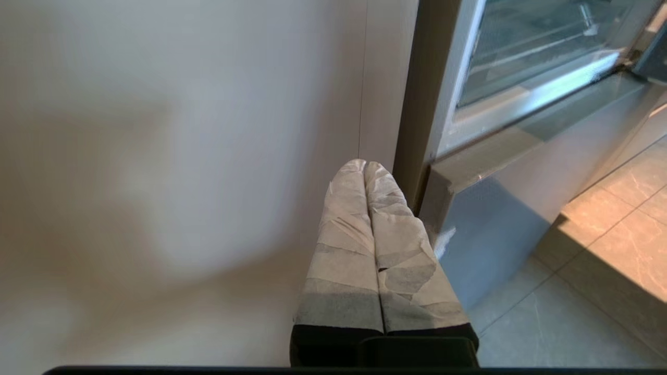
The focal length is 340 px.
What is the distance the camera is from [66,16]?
193mm

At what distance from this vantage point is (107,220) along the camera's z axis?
27.9 centimetres

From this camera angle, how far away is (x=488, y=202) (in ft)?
1.810

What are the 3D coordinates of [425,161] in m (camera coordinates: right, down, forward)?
(0.133, -0.046, 0.494)

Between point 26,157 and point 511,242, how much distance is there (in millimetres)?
911

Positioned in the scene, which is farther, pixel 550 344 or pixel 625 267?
pixel 625 267

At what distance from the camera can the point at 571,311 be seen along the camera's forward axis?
114.2 centimetres

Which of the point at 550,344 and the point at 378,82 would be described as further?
the point at 550,344

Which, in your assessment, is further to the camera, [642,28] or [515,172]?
[642,28]

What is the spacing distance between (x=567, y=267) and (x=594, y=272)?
0.317ft

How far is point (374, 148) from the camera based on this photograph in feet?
1.420

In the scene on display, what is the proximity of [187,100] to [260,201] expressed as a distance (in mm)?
141

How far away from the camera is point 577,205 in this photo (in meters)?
1.456

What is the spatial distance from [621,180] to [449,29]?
1.715m

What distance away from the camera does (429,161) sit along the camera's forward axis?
500 mm

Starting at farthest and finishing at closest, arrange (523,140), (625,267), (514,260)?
1. (625,267)
2. (514,260)
3. (523,140)

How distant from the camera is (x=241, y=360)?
560 mm

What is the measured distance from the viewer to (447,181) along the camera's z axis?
476 mm

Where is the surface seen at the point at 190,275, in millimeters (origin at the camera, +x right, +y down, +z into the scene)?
(-158, 91, 373)

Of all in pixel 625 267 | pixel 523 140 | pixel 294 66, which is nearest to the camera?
pixel 294 66

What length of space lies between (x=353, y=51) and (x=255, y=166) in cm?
14.7

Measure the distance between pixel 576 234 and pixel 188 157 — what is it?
5.097 feet

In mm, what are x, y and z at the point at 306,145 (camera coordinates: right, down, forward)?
(-30, -51, 360)
